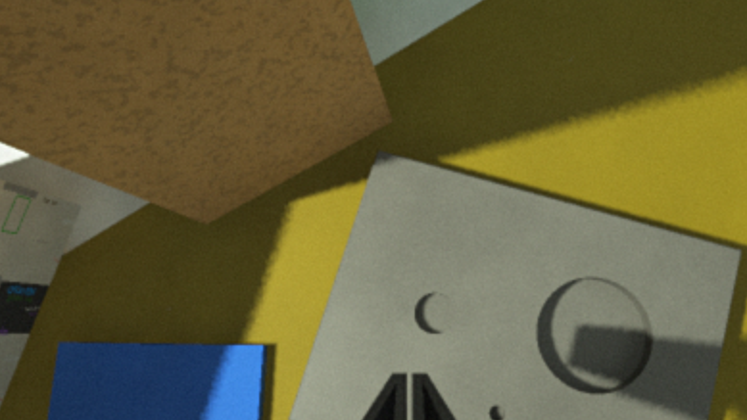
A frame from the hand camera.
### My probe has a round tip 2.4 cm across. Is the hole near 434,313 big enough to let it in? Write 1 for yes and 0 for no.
0

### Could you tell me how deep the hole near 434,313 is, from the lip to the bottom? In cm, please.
0.4 cm

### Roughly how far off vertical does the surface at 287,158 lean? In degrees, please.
0°

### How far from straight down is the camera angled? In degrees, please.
15°

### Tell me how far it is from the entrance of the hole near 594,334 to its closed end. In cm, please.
0.8 cm

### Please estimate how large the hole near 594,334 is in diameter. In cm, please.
3.5 cm

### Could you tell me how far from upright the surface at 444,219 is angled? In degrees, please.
90°

